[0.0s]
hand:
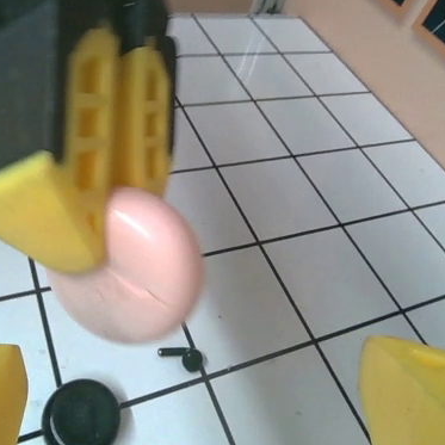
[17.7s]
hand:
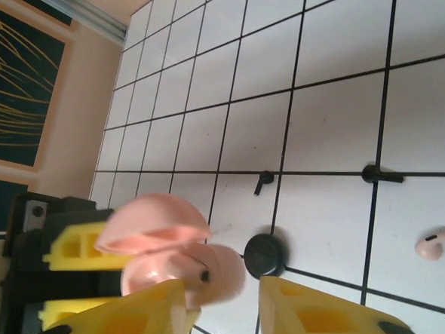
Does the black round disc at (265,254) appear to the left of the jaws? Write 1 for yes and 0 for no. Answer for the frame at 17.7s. 0
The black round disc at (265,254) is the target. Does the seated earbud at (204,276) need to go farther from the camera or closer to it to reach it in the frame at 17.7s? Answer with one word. Farther
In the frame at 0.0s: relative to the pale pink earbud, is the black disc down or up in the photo Down
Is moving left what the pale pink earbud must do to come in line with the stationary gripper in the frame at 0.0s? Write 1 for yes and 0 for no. 0
